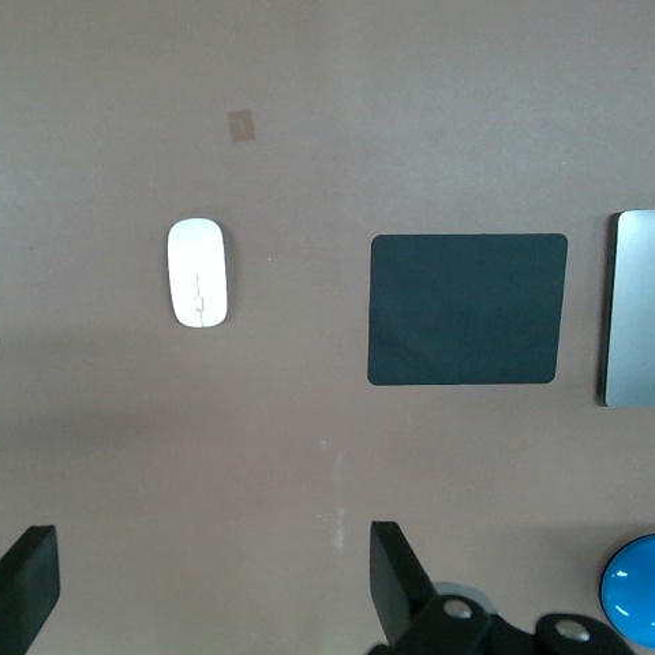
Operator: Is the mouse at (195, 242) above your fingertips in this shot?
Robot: yes
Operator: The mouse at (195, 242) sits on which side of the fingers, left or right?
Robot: left
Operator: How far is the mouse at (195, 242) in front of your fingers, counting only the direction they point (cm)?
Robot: approximately 39.0 centimeters
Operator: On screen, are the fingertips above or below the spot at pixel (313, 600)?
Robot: above
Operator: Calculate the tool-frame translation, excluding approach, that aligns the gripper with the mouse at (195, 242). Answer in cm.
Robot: left 4.6 centimeters, then up 12.2 centimeters
